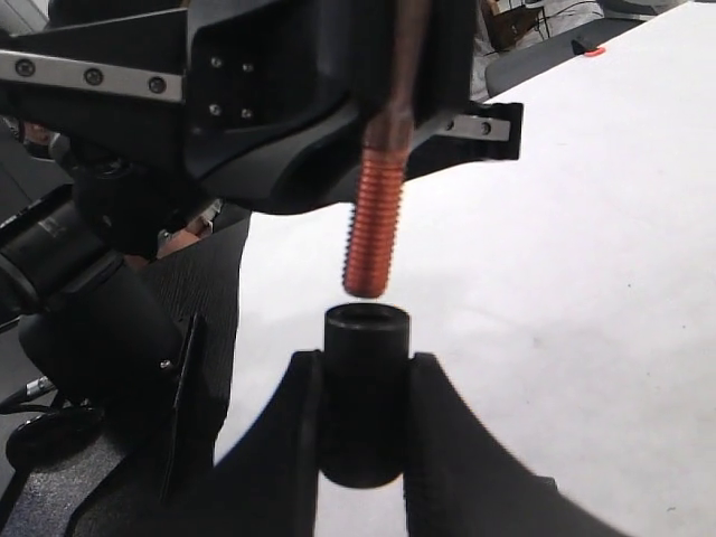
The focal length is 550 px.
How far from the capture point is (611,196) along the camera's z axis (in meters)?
0.406

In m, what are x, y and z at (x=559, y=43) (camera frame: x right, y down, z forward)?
(0.595, -0.592, 1.617)

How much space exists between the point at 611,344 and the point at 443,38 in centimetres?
23.9

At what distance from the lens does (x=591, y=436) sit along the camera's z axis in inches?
9.97

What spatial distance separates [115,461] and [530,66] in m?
1.532

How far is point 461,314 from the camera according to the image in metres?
0.362

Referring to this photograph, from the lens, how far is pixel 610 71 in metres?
0.596

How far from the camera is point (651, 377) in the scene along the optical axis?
266mm

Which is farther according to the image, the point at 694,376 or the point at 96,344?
the point at 96,344

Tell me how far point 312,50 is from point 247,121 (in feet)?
0.087

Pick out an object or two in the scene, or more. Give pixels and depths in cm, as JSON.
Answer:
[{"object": "black sleeve", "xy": [368, 337], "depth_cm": 10.9}]

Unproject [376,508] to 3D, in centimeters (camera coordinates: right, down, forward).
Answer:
(0.9, 12.8, 26.7)

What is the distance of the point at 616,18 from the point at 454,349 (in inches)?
61.32

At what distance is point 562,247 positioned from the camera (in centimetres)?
37.8

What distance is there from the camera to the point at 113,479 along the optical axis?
37.1 cm

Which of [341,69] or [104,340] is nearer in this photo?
[341,69]

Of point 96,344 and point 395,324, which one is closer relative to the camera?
point 395,324

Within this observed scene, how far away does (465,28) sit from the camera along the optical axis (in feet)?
0.352
